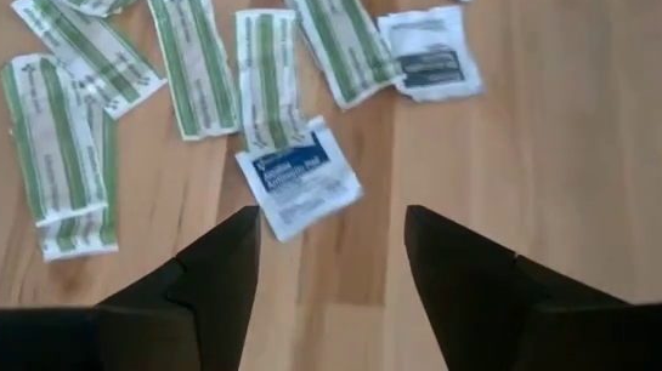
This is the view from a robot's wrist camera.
**Between the green-white strip located at (52, 132) and the green-and-white strip sachet located at (203, 90), which sits closer to the tool tip?**
green-and-white strip sachet

**Of the blue label located at (282, 166) and the green-striped strip located at (209, 44), which do my fingertips lie closer to?**
blue label

